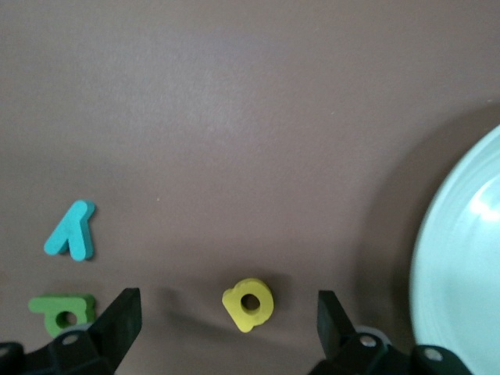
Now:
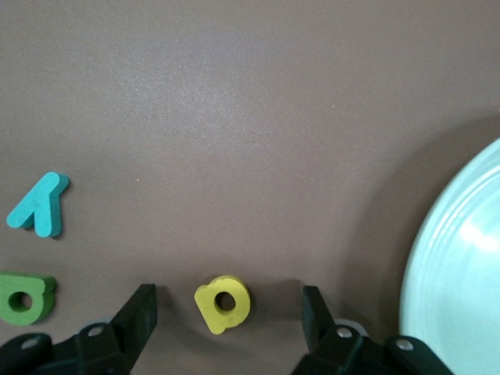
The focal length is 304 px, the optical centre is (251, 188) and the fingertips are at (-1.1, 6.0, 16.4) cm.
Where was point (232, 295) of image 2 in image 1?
[256, 296]
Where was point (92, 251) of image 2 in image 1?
[124, 268]
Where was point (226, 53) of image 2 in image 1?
[228, 58]
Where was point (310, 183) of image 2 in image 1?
[317, 187]
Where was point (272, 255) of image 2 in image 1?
[288, 256]
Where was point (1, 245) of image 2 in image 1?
[42, 271]
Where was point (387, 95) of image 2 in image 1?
[383, 97]
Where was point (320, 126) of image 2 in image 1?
[322, 132]
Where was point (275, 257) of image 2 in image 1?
[291, 257]
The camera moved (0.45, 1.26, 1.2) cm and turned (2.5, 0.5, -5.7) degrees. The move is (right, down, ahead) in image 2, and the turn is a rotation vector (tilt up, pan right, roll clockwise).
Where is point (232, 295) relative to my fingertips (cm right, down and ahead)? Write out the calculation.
Match in image 1: (256, 296)
Lens distortion: small
With the camera's turn undone = (256, 296) rotated by (-2.5, -0.5, 5.7) degrees = (242, 311)
Disparity in y = 311 - 295 = 16 px
Pixels from centre = 311 - 188 = 123 px
Depth = (focal length · move down - pixels from centre · move ahead) / disparity = (304 · 1.26 - 123 · 1.2) / 16 = (383.04 - 147.6) / 16 = 235.44 / 16 = 14.7 cm
Right of the camera = (x - centre x) · depth / focal length = (232 - 251) · 14.7 / 304 = -0.9 cm
Down from the camera = (y - centre y) · depth / focal length = (295 - 188) · 14.7 / 304 = 5.2 cm
Offset = (right, down, depth) - fingertips = (-0.9, 5.2, 14.7) - (-1.1, 6.0, 16.4) = (0.2, -0.8, -1.7) cm
Between the fingers? yes
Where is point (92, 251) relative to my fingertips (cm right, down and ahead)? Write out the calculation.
Match in image 1: (124, 268)
Lens distortion: small
With the camera's turn undone = (124, 268) rotated by (-2.5, -0.5, 5.7) degrees = (111, 269)
Disparity in x = 111 - 92 = 19 px
Pixels from centre = 111 - 251 = -140 px
Depth = (focal length · move right - pixels from centre · move ahead) / disparity = (304 · 0.45 - (-140) · 1.2) / 19 = (136.8 - (-168)) / 19 = 304.8 / 19 = 16.0 cm
Right of the camera = (x - centre x) · depth / focal length = (92 - 251) · 16.0 / 304 = -8.4 cm
Down from the camera = (y - centre y) · depth / focal length = (251 - 188) · 16.0 / 304 = 3.3 cm
Offset = (right, down, depth) - fingertips = (-8.4, 3.3, 16.0) - (-1.1, 6.0, 16.4) = (-7.3, -2.7, -0.4) cm
Between the fingers? no
